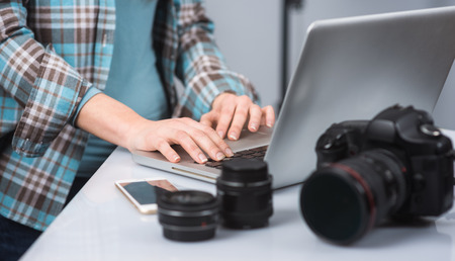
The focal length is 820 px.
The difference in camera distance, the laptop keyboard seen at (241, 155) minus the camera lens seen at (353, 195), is 12 inches.
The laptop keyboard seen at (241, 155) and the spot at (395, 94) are 9 inches apart.
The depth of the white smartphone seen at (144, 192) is 39 inches.
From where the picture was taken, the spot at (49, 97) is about 48 inches away.
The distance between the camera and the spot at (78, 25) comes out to 54 inches.
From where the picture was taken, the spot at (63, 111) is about 48 inches away.
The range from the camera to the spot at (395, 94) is 41 inches.
